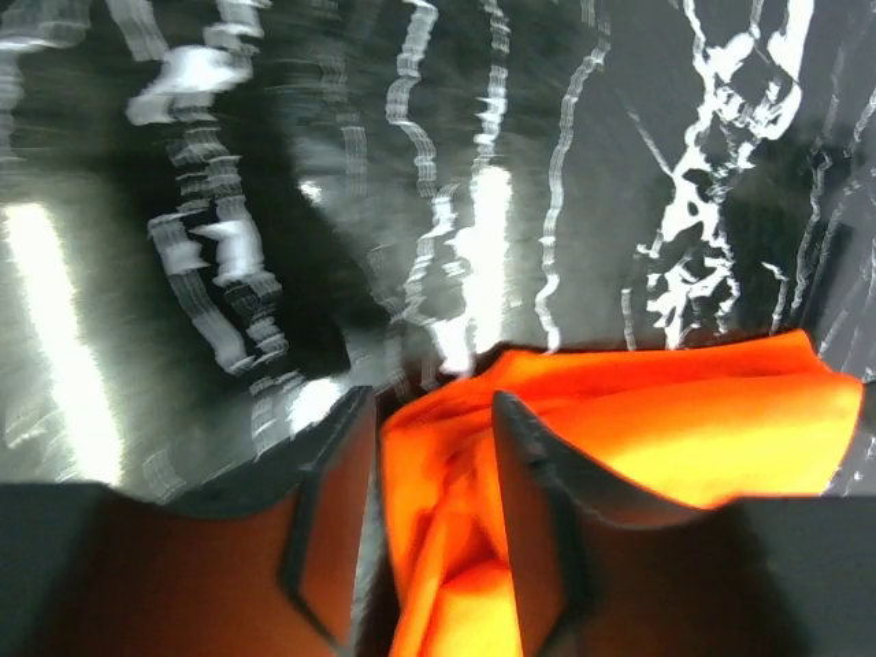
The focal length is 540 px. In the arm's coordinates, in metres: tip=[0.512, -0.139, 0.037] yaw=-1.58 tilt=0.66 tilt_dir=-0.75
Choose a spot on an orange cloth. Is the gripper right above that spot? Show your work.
Orange cloth: at (713, 424)
Spot straight below the gripper: (403, 372)
Error right in the image ~ 0.111 m
Error up in the image ~ -0.031 m
Image right, in the arm's axes = (cos(yaw), sin(yaw)) = (cos(-1.58), sin(-1.58)) = (-0.009, -1.000)
Image up, in the arm's axes = (-sin(yaw), cos(yaw)) = (1.000, -0.009)
Move = error right * image right + error up * image up = 0.111 * (-0.009, -1.000) + (-0.031) * (1.000, -0.009) = (-0.032, -0.111) m
New position = tip + move = (0.512, -0.139) + (-0.032, -0.111) = (0.480, -0.250) m
Distance to move = sqrt((-0.032)**2 + (-0.111)**2) = 0.116 m
Lined up (within 0.02 m)? 0.116 >= 0.02, so no
